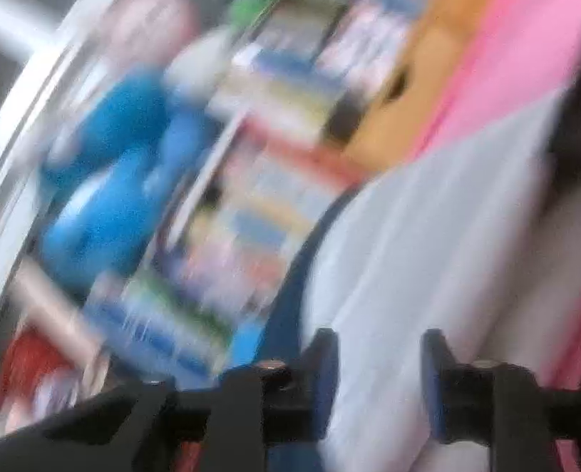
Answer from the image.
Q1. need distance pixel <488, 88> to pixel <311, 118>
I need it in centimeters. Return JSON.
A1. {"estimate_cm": 29.9}

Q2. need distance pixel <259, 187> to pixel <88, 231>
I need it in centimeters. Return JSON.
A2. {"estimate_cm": 23.3}

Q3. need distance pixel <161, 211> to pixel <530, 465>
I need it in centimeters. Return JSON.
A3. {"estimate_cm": 66.9}

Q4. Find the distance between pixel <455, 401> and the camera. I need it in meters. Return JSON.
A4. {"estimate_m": 0.102}

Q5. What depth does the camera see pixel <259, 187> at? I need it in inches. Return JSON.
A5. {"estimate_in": 27.9}

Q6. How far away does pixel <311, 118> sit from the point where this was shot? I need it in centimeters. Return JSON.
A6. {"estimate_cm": 74.4}

